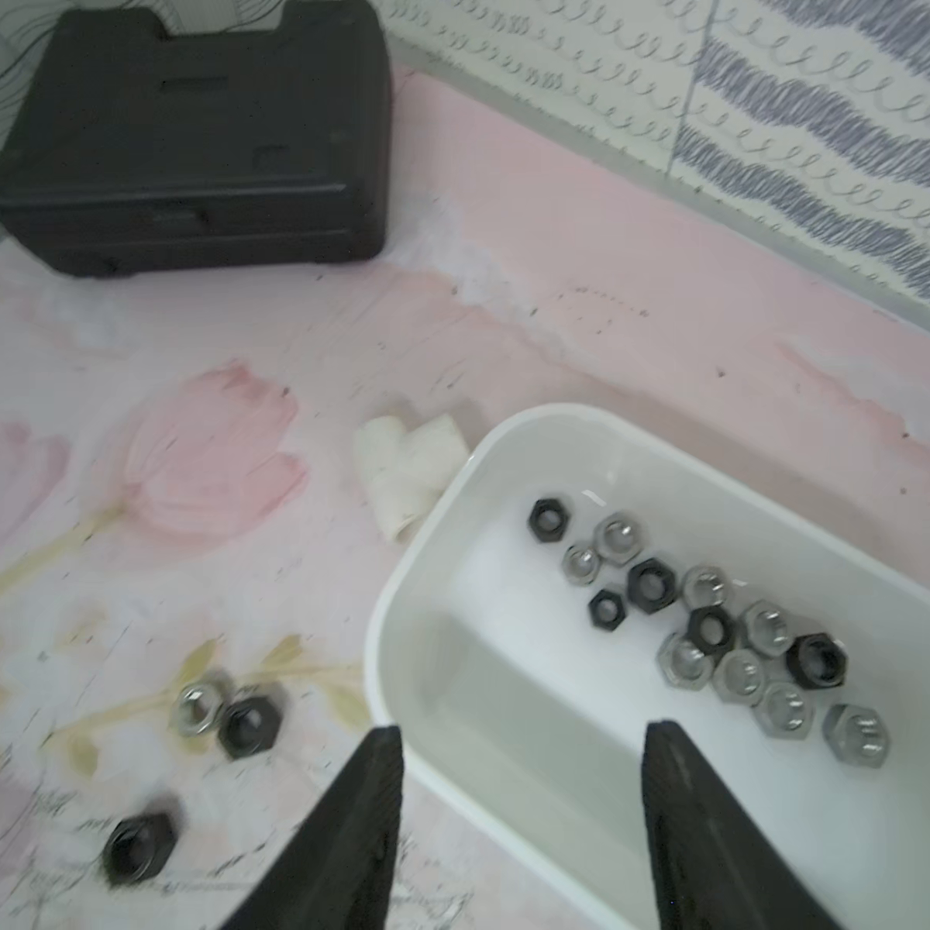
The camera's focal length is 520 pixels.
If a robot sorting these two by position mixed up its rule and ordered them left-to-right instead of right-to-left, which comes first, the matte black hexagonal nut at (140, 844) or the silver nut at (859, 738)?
the matte black hexagonal nut
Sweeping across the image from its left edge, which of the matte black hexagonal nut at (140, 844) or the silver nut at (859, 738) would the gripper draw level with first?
the matte black hexagonal nut
